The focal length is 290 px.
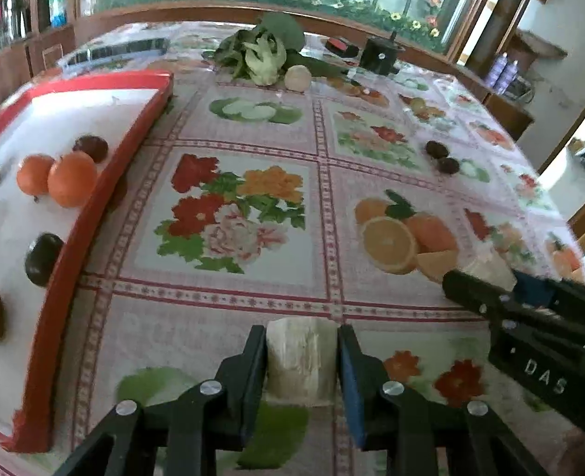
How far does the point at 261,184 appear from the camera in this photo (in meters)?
0.189

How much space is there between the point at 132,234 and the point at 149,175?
50mm

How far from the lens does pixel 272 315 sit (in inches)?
5.34

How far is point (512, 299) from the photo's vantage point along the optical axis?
10.5cm

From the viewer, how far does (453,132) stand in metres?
0.340

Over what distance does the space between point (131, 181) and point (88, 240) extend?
59mm

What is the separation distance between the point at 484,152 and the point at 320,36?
1.310ft

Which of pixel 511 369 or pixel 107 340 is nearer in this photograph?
pixel 511 369

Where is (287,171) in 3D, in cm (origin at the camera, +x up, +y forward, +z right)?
(4.8, 20.2, -0.4)

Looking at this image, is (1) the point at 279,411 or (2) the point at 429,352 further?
(2) the point at 429,352

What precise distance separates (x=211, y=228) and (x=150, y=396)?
97mm

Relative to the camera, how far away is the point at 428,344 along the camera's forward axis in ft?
0.467

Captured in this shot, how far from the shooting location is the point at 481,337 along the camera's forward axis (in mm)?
152

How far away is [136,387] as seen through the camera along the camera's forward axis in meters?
0.100

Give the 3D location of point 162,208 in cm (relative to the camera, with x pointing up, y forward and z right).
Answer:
(1.9, 16.0, -7.9)

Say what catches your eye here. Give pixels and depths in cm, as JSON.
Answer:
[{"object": "tablecloth", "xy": [230, 143], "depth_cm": 20.9}, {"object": "red tray", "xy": [72, 241], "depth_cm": 10.4}]

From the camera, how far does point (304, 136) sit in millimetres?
234

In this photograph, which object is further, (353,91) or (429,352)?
(353,91)
